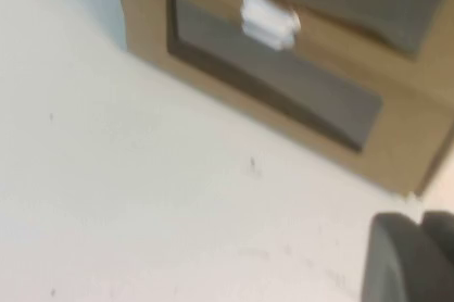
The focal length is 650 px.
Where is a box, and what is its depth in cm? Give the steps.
Position in the image: (374, 125)
Edge pixels: (123, 8), (443, 158)
Size in pixels = √((443 − 123)² + (158 − 8)²) = 353 px
Actual size ≈ 27.2 cm
Distance from the camera = focal length × actual size / size in pixels = 650 × 27.2 / 353 = 50.1 cm
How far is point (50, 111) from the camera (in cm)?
59.8
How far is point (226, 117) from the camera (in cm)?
57.5
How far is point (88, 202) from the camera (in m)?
0.551
